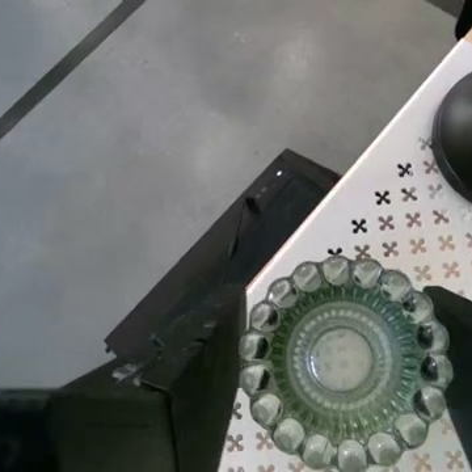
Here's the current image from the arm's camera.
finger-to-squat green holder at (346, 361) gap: 2 cm.
